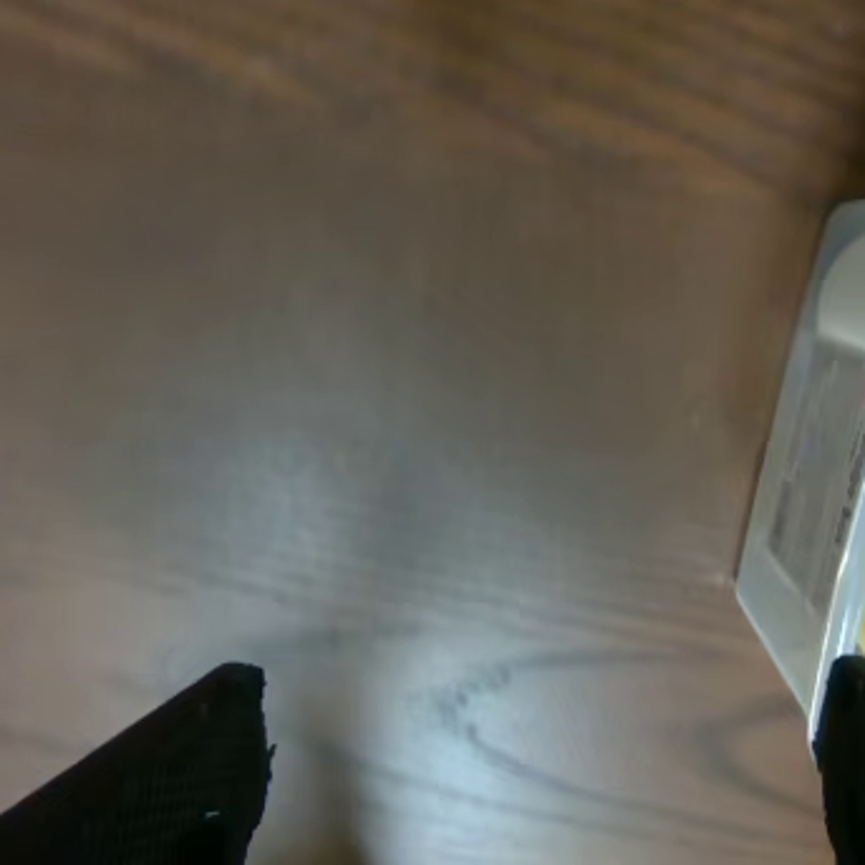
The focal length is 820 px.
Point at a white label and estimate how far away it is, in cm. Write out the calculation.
Location: (848, 384)
Edges: (795, 581), (856, 354)
Apparent size = sqrt((856 - 795)^2 + (581 - 354)^2) = 235 px
Physical size: about 7.6 cm
Depth = focal length * physical size / apparent size = 820 * 7.6 / 235 = 26.5 cm
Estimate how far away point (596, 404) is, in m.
0.305
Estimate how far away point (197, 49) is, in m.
0.260
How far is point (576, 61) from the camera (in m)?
0.275
